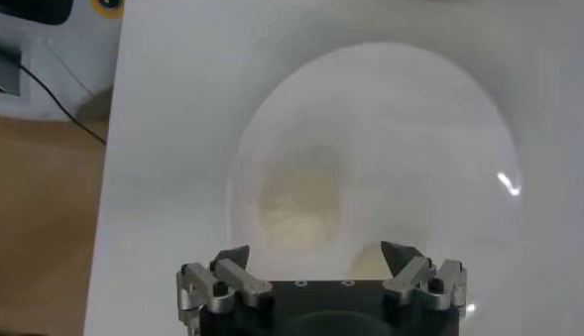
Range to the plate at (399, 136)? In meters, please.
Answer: Approximately 0.336 meters.
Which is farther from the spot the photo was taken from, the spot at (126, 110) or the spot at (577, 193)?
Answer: The spot at (577, 193).
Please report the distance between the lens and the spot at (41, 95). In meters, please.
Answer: Approximately 0.748 meters.
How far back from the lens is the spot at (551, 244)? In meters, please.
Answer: Approximately 0.381 meters.
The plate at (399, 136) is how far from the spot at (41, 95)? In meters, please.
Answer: Approximately 0.801 meters.
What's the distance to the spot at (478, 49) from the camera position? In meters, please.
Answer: Approximately 0.351 meters.
